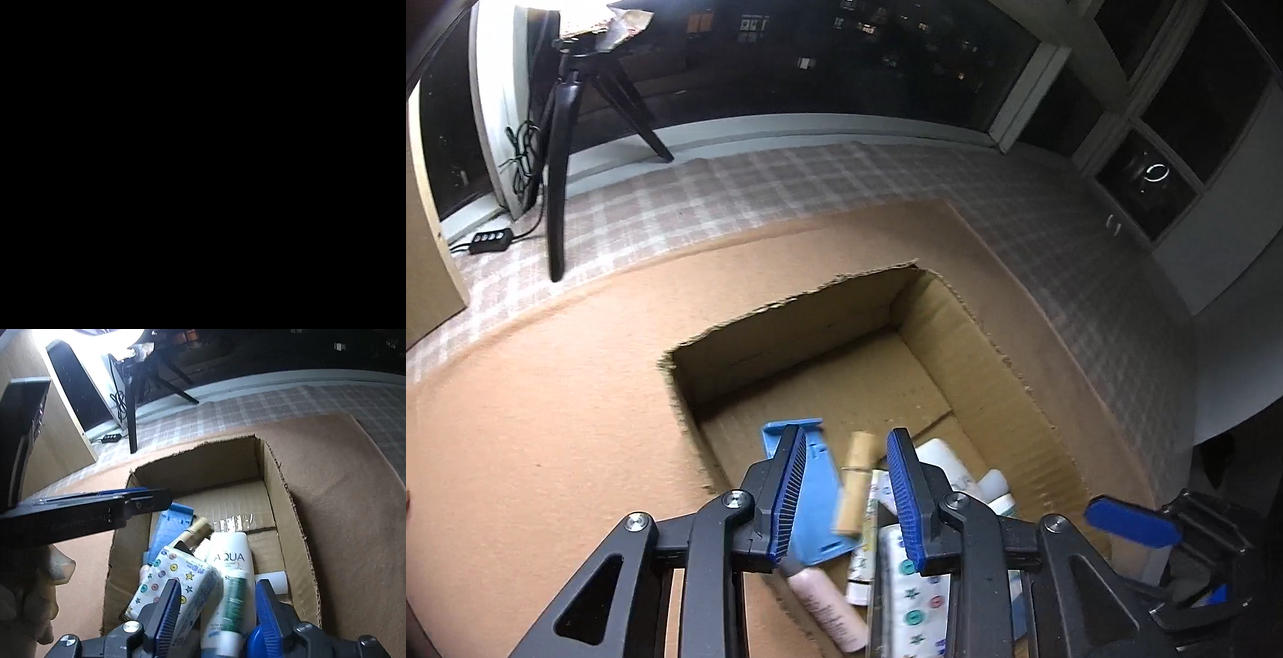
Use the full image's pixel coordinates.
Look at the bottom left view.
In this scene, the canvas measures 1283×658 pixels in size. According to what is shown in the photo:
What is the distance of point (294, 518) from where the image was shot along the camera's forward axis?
0.551 feet

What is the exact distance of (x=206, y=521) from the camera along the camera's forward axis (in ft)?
0.797

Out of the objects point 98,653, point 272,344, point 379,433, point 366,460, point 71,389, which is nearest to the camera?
point 98,653

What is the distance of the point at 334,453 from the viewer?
279mm

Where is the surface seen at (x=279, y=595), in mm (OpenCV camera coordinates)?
(70, 92, 178)

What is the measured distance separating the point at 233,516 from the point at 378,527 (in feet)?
0.575

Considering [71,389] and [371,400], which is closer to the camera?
[371,400]

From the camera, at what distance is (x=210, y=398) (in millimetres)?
498

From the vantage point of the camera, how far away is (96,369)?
41.1 centimetres

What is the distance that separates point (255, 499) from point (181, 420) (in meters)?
0.290

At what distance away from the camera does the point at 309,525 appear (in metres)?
0.224

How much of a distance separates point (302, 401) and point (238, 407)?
13.6cm

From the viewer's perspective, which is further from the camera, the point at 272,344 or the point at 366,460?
the point at 272,344

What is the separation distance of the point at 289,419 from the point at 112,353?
1.175 ft

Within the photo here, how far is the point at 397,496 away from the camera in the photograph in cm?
20.4

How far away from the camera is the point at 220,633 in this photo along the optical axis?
0.477 feet

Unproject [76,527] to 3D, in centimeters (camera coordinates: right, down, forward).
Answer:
(-6.8, 1.6, 10.4)
